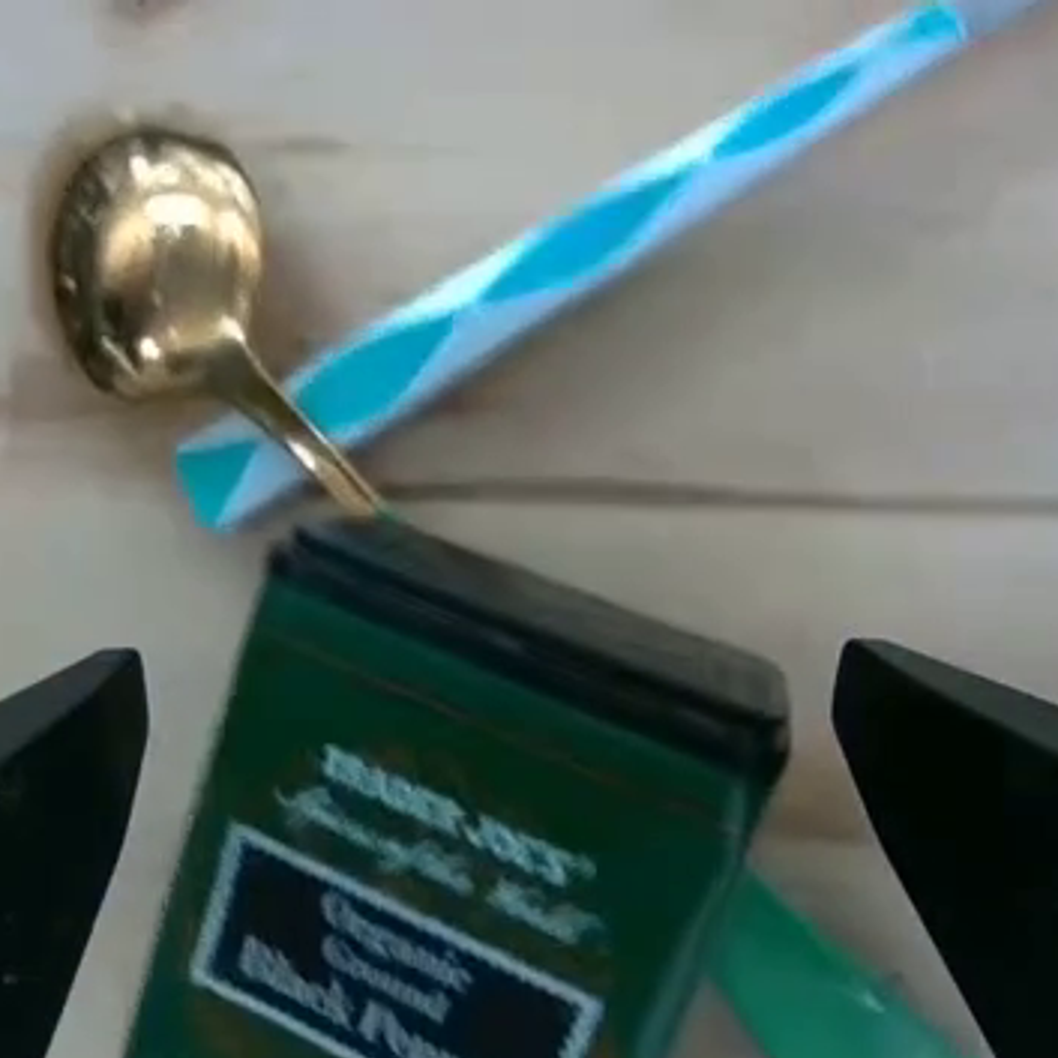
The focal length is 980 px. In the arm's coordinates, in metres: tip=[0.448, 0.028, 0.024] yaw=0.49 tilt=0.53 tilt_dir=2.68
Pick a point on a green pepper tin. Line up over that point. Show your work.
Green pepper tin: pixel (445, 834)
Going straight down, the gripper lands at: (518, 702)
Gap right in the picture ≈ -0.006 m
Gap up in the picture ≈ -0.013 m
Picture right, in the arm's axes = (cos(yaw), sin(yaw)) = (cos(0.49), sin(0.49)) = (0.882, 0.471)
Picture up, in the arm's axes = (-sin(yaw), cos(yaw)) = (-0.471, 0.882)
Move = gap right · picture right + gap up · picture up = -0.006 · (0.882, 0.471) + (-0.013) · (-0.471, 0.882) = (0.001, -0.014) m
New position = tip + move = (0.448, 0.028) + (0.001, -0.014) = (0.449, 0.014) m
Distance to move = √(0.001² + (-0.014)²) = 0.014 m
Lined up before the move (within 0.02 m)? 0.014 < 0.02, so yes
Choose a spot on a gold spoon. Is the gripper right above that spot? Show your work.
Gold spoon: pixel (166, 256)
Going straight down, the gripper lands at: (518, 702)
Gap right in the picture ≈ -0.062 m
Gap up in the picture ≈ 0.065 m
Picture right, in the arm's axes = (cos(yaw), sin(yaw)) = (cos(0.49), sin(0.49)) = (0.882, 0.471)
Picture up, in the arm's axes = (-sin(yaw), cos(yaw)) = (-0.471, 0.882)
Move = gap right · picture right + gap up · picture up = -0.062 · (0.882, 0.471) + 0.065 · (-0.471, 0.882) = (-0.085, 0.028) m
New position = tip + move = (0.448, 0.028) + (-0.085, 0.028) = (0.363, 0.056) m
Distance to move = √((-0.085)² + 0.028²) = 0.089 m
Lined up (within 0.02 m)? 0.089 ≥ 0.02, so no
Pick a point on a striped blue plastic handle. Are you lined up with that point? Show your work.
Striped blue plastic handle: pixel (636, 196)
Going straight down, the gripper lands at: (518, 702)
Gap right in the picture ≈ 0.011 m
Gap up in the picture ≈ 0.065 m
Picture right, in the arm's axes = (cos(yaw), sin(yaw)) = (cos(0.49), sin(0.49)) = (0.882, 0.471)
Picture up, in the arm's axes = (-sin(yaw), cos(yaw)) = (-0.471, 0.882)
Move = gap right · picture right + gap up · picture up = 0.011 · (0.882, 0.471) + 0.065 · (-0.471, 0.882) = (-0.021, 0.063) m
New position = tip + move = (0.448, 0.028) + (-0.021, 0.063) = (0.427, 0.091) m
Distance to move = √((-0.021)² + 0.063²) = 0.066 m
Lined up (within 0.02 m)? 0.066 ≥ 0.02, so no
